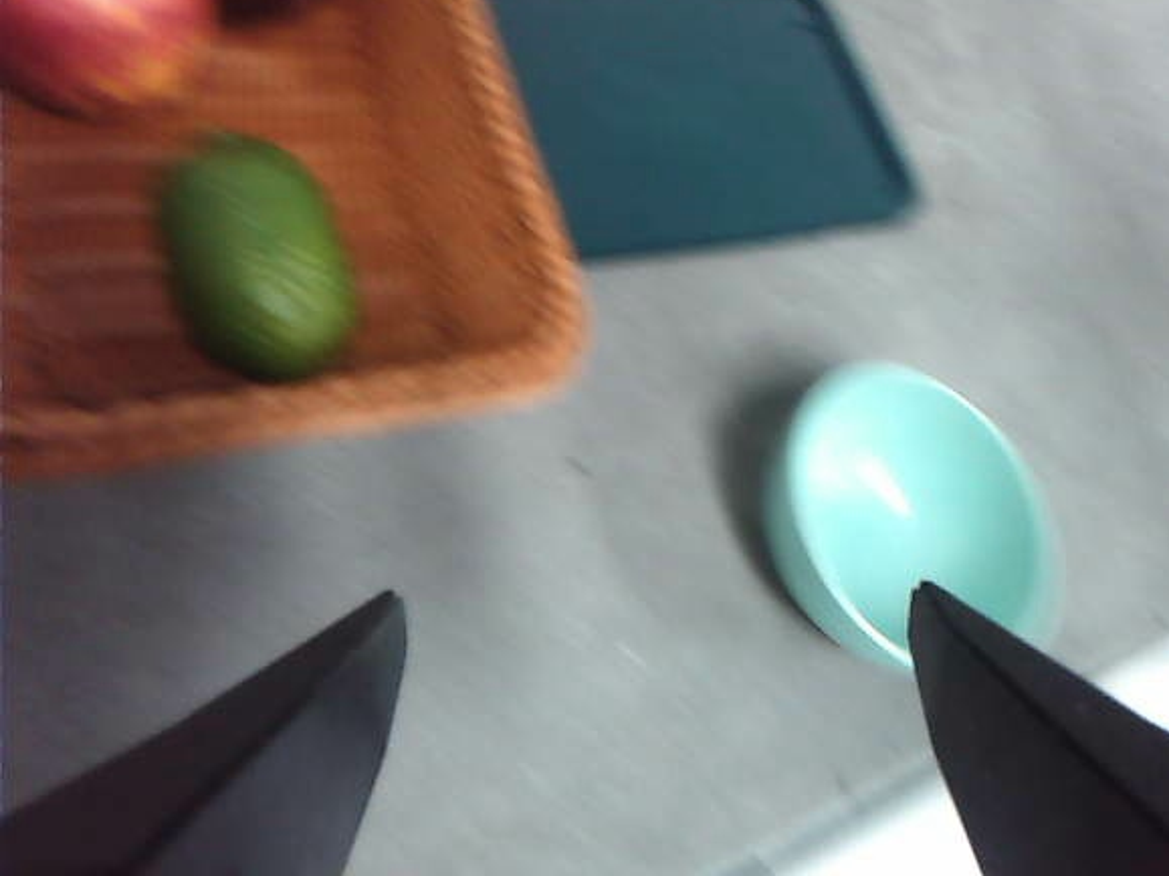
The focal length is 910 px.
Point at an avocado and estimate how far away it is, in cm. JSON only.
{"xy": [259, 285], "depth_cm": 26.9}
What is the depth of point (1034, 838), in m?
0.09
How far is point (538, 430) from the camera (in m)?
0.35
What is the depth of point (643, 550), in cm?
35.5
